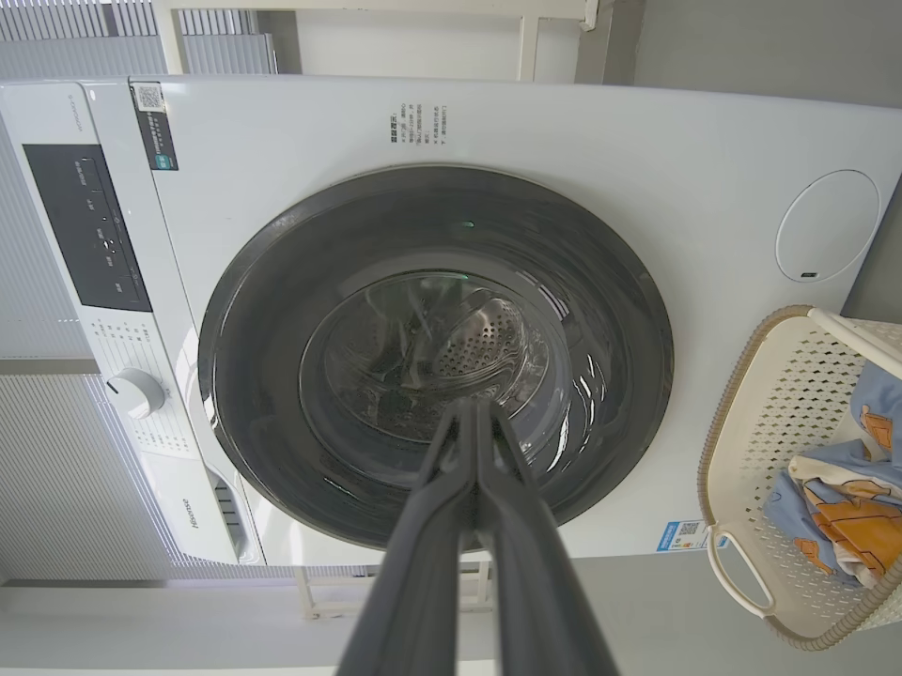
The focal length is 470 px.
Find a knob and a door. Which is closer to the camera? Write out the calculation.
Knob: at (135, 392), depth ~ 47.0 cm
Door: at (256, 310), depth ~ 41.0 cm
Compare the depths: 41.0 < 47.0
Closer: door
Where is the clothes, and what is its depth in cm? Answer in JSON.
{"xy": [894, 404], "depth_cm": 39.3}
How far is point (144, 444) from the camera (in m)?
0.512
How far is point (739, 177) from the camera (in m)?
0.408
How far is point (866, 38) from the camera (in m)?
0.473
